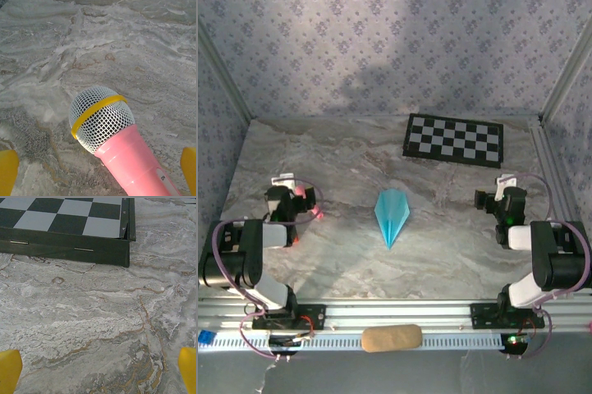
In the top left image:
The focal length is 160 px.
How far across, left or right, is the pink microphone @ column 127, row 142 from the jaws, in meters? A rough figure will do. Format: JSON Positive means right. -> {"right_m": 0.02}
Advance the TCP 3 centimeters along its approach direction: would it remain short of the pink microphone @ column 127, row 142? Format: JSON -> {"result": false}
